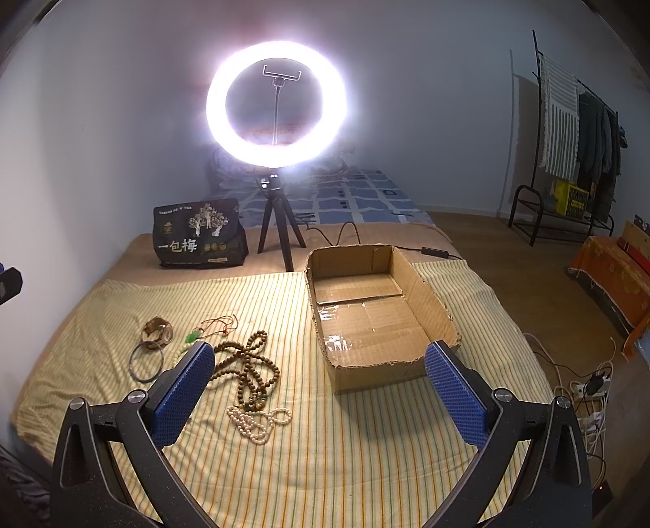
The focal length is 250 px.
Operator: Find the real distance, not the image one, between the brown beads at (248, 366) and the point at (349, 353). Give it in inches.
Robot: 5.5
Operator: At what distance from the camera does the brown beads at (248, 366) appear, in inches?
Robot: 12.2
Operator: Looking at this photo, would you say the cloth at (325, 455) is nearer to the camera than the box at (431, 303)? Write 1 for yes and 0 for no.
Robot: 1
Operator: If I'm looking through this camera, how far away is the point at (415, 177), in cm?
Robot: 170.3
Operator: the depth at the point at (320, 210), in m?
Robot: 0.890
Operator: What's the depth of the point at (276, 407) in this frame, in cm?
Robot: 26.8
